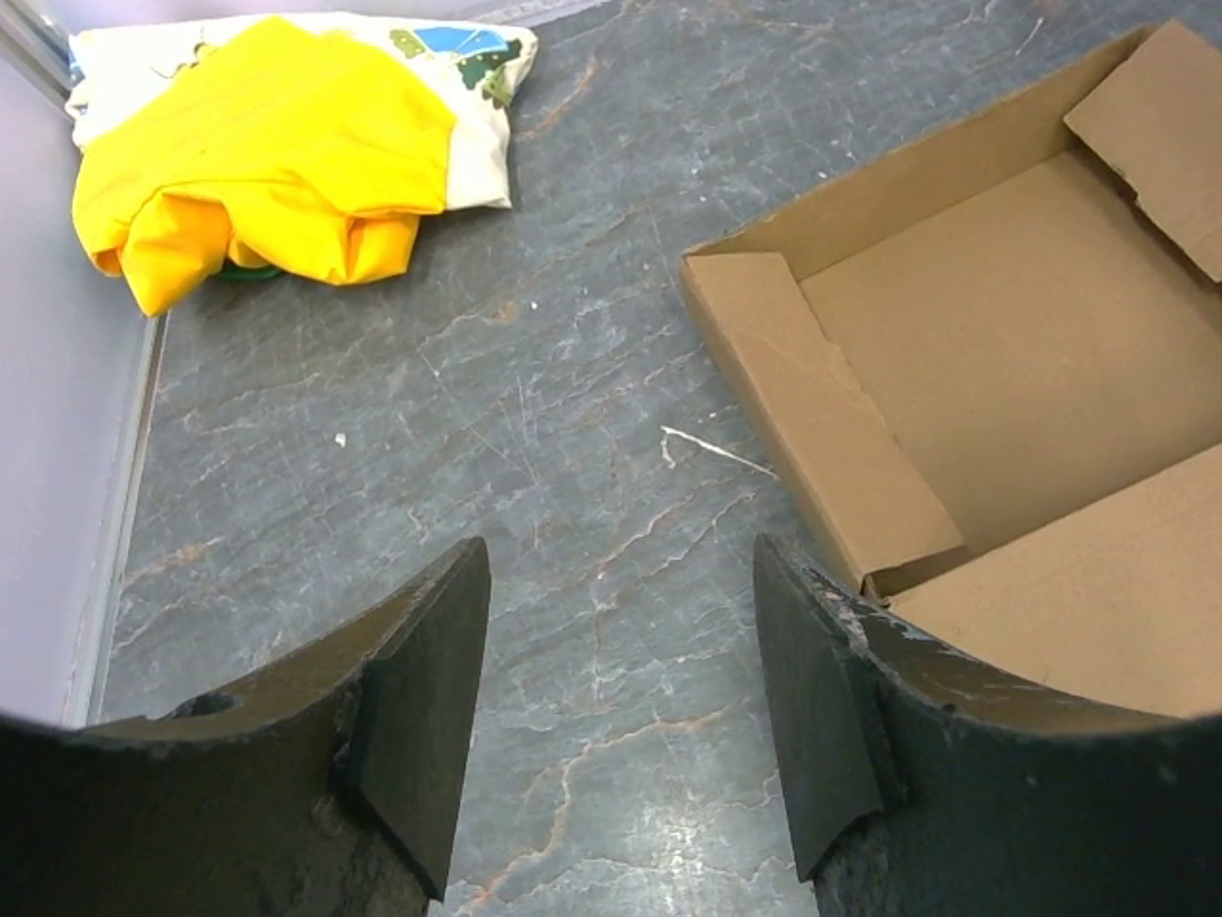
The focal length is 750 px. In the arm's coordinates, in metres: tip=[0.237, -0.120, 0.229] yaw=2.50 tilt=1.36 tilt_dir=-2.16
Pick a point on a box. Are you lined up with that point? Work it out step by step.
Box: pixel (965, 342)
Spot straight below the gripper: (719, 710)
Error right in the image ≈ 0.137 m
Error up in the image ≈ 0.172 m
Image right, in the arm's axes = (cos(yaw), sin(yaw)) = (cos(2.50), sin(2.50)) = (-0.801, 0.598)
Image up, in the arm's axes = (-sin(yaw), cos(yaw)) = (-0.598, -0.801)
Move = error right · image right + error up · image up = 0.137 · (-0.801, 0.598) + 0.172 · (-0.598, -0.801) = (-0.213, -0.056) m
Goal = tip + move = (0.237, -0.120) + (-0.213, -0.056) = (0.024, -0.176) m
Distance to move = √((-0.213)² + (-0.056)²) = 0.220 m
Lined up (within 0.02 m)? 0.220 ≥ 0.02, so no
